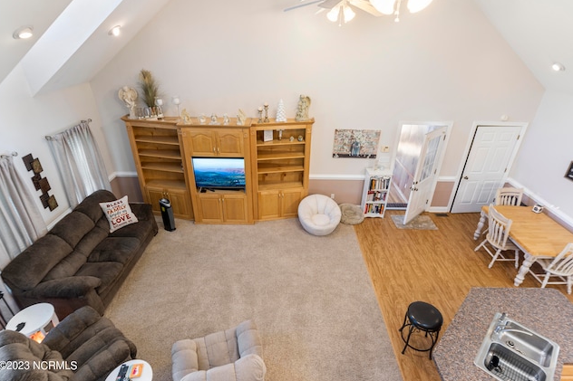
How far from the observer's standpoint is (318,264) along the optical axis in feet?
16.3

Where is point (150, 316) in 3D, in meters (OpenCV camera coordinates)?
(-1.82, 1.68, 4.03)

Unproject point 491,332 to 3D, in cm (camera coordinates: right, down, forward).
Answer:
(190, 132, 278)

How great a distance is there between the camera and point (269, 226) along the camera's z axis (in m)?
5.89

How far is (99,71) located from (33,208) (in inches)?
101

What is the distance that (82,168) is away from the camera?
5056mm

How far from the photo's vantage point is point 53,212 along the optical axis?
4.52 meters

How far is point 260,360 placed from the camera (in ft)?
8.82

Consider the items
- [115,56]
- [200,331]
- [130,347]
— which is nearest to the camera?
[130,347]

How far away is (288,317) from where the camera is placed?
4064 mm

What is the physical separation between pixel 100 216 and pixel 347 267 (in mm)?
4131

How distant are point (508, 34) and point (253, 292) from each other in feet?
18.4

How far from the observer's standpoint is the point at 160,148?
19.2ft

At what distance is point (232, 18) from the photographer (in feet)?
15.6

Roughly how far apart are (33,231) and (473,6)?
23.6 ft

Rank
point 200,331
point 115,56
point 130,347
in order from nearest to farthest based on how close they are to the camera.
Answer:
point 130,347
point 200,331
point 115,56

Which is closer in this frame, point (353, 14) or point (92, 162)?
point (353, 14)

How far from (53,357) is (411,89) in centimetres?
609

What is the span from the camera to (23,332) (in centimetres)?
325

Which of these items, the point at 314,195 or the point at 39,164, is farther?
the point at 314,195

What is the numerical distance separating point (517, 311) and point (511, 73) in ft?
13.8

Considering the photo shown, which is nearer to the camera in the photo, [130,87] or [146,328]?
[146,328]

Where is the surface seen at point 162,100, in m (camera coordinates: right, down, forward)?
(-2.19, -1.59, 5.33)
